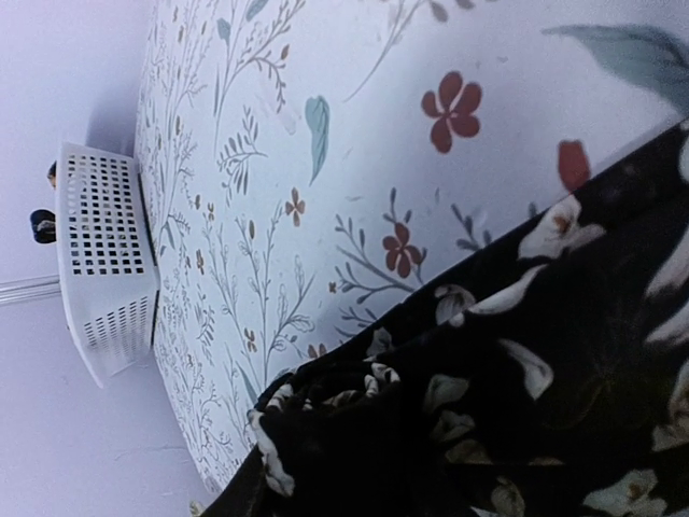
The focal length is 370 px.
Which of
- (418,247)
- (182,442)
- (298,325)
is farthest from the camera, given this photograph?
(182,442)

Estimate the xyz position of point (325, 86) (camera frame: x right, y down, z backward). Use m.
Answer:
(-0.005, -0.051, -0.104)

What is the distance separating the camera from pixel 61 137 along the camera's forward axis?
0.403m

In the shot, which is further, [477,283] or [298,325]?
[298,325]

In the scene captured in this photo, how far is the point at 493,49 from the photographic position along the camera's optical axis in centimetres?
6.1

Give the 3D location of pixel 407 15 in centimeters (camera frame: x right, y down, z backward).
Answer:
(1.6, -5.8, -7.6)

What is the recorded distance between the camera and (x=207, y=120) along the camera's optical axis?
190 mm

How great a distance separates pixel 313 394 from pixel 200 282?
0.171 m

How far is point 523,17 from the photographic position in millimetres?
55

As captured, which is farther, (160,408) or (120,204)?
(160,408)

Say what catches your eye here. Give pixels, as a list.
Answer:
- tie [538, 377]

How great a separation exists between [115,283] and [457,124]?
35.8 cm

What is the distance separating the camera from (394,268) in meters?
0.093

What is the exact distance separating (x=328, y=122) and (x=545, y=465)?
0.103 metres

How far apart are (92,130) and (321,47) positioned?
490 mm

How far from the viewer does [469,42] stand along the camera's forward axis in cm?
6.5

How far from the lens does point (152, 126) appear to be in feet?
1.071

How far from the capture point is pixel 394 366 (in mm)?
82
